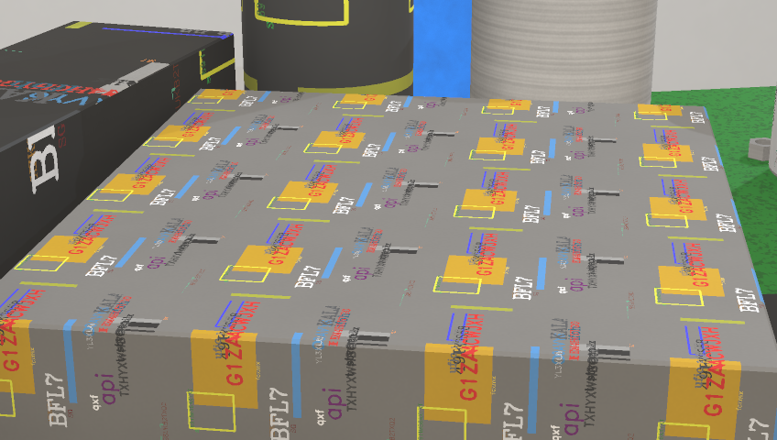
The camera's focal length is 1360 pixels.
the nut at <760, 148> → point <14, 279> length	37 cm.
the nut at <760, 148> camera depth	60 cm.
true distance point <277, 430> to point <416, 68>	158 cm.
far object point <233, 18> vs point <277, 430>	Point <233, 18>.
point <666, 158> depth value	42 cm.
deeper object, point <416, 68> vs point <14, 279>	Point <416, 68>.
